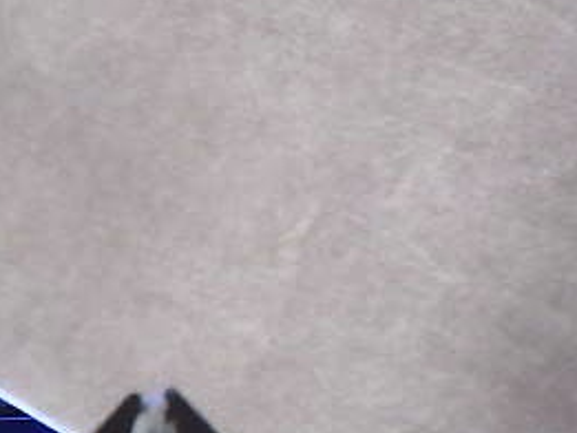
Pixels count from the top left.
How far away from the viewer does the surface at (465,383) sit in cm? A rough figure will do.
26
Quick one: depth of the surface at (63,151) in cm? A rough figure will do.
29
depth from camera for the surface at (547,43)
Answer in cm. A rough figure will do.
27
The surface at (60,180) — depth in cm? A rough figure will do.
29
Depth of the surface at (250,49) from the viewer in cm? A rough figure will do.
29
Tell me the distance from the viewpoint to the surface at (542,301). Answer in cm. A rough figure will do.
26
Tell me how far into the scene the surface at (153,272) sits, measured from the camera. Answer in cm. A rough figure will do.
28
